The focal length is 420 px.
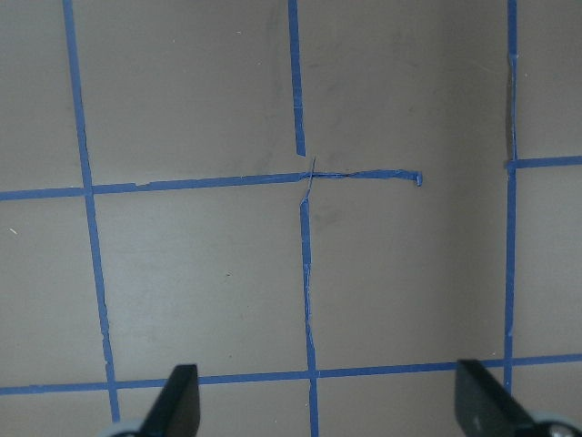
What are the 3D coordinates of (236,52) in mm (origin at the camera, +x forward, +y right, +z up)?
(462, -61, 184)

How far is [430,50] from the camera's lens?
0.461 meters

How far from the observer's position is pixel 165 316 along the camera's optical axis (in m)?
0.503

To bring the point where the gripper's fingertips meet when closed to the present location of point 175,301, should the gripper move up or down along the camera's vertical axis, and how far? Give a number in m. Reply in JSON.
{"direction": "down", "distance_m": 0.039}

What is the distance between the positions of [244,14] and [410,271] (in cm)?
34.4

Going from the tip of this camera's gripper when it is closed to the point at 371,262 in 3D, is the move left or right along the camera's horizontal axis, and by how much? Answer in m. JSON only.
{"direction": "right", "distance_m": 0.080}

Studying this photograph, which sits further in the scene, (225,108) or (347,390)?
(347,390)

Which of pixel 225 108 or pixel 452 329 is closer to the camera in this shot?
pixel 225 108

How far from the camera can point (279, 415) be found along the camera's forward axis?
1.707 ft

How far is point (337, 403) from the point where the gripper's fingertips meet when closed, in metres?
0.397

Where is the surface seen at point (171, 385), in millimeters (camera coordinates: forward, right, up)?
(129, -37, -50)

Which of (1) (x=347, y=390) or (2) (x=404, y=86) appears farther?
(1) (x=347, y=390)

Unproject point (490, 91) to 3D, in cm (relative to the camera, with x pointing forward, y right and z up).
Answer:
(46.7, 22.0, 14.3)

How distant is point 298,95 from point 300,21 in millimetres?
78

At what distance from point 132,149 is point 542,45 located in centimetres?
46.9

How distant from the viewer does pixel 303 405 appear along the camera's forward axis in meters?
0.518

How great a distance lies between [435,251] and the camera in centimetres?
49.2

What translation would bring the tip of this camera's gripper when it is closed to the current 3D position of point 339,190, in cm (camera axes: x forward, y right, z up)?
(32.2, 4.2, 9.1)

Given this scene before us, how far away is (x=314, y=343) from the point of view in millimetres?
507

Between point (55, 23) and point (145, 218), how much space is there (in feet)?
0.765

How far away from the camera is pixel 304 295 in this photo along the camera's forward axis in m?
0.499

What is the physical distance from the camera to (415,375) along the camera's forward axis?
51.2 cm

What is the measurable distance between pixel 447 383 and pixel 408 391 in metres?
0.048

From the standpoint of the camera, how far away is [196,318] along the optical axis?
50.3cm

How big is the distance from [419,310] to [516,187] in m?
0.180
